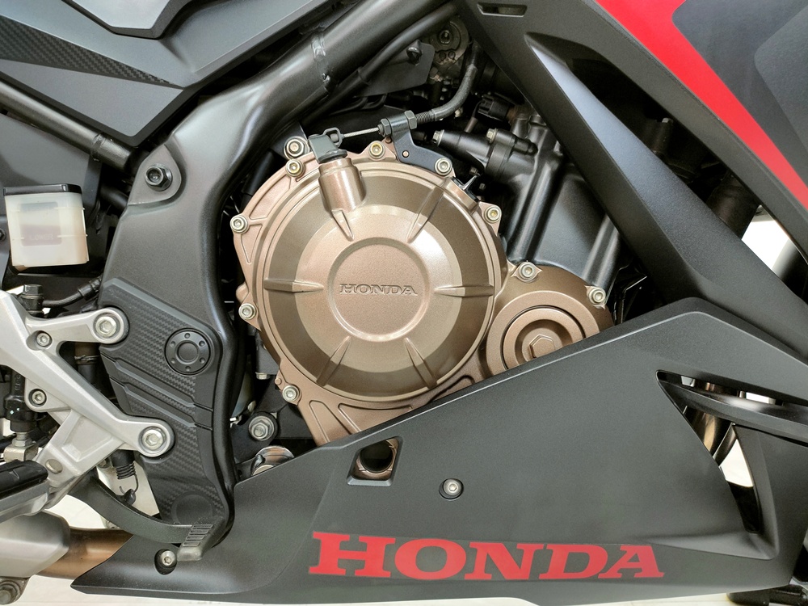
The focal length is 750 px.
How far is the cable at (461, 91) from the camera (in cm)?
59.0
